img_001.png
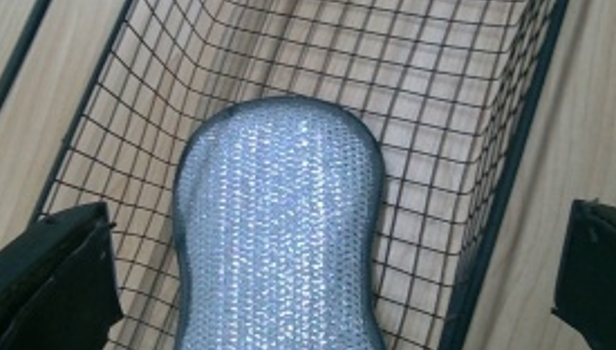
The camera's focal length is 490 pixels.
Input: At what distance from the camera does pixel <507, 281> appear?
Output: 0.199 metres
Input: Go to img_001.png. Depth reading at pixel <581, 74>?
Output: 0.212 metres
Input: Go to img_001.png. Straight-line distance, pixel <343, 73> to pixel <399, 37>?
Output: 0.031 metres
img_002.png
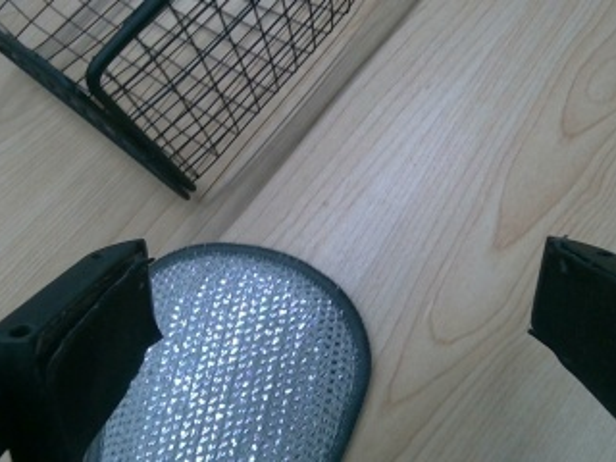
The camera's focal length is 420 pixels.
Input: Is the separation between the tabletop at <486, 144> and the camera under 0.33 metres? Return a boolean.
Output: true
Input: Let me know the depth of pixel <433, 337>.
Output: 0.155 metres
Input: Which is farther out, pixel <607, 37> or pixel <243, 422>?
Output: pixel <607, 37>
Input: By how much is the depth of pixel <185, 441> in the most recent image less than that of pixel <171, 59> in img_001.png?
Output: 0.123 metres
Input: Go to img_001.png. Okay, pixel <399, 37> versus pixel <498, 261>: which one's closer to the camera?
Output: pixel <498, 261>
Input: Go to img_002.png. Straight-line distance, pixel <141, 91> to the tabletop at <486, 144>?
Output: 0.164 metres
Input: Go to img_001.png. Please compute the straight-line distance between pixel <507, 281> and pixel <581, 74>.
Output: 0.093 metres
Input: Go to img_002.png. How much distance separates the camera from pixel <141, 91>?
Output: 0.207 metres
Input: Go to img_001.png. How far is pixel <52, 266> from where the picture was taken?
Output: 0.070 metres
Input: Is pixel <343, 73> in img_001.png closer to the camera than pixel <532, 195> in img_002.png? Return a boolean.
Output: false
